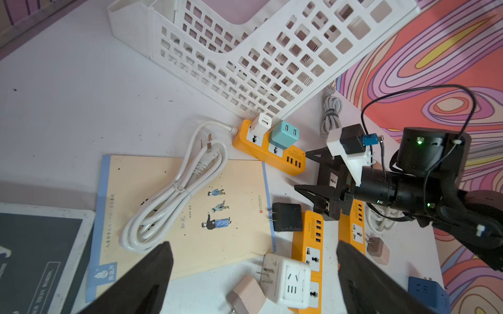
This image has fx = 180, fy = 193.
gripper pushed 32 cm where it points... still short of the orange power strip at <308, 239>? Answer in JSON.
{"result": false}
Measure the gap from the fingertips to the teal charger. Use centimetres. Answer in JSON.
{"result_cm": 25}
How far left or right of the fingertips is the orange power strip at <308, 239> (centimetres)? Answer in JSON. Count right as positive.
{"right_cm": 10}
